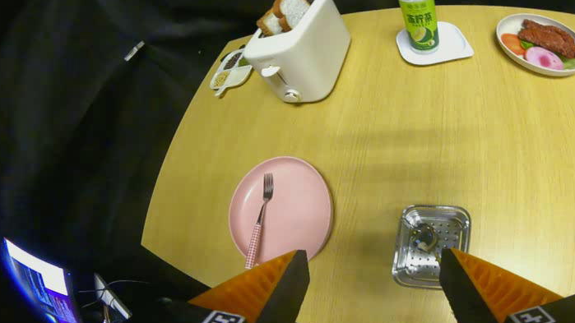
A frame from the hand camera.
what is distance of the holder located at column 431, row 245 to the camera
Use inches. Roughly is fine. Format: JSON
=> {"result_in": 11}
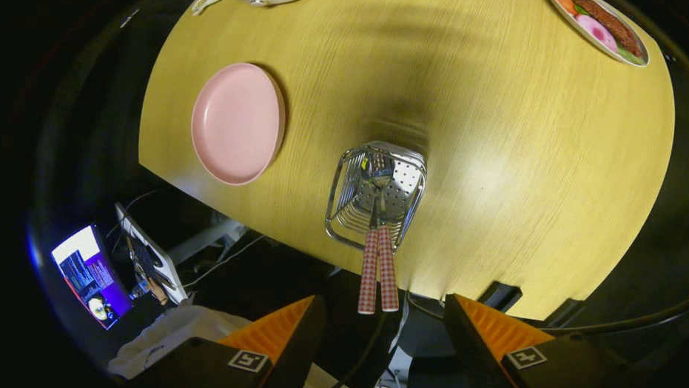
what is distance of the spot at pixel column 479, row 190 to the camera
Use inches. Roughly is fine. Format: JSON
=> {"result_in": 10}
